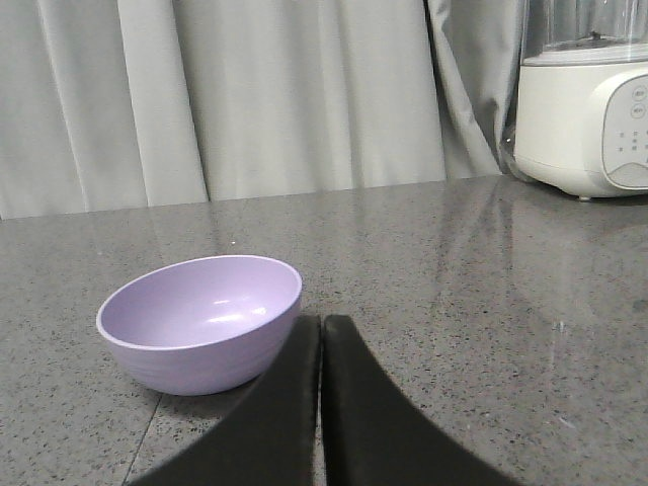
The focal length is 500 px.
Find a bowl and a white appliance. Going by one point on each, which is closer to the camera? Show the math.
Bowl: at (200, 319), depth ≈ 38.7 cm
White appliance: at (586, 112), depth ≈ 58.2 cm
Depths: 38.7 < 58.2
Closer to the camera: bowl
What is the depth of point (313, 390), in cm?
8.5
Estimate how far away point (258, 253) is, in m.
0.566
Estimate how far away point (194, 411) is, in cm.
31.4
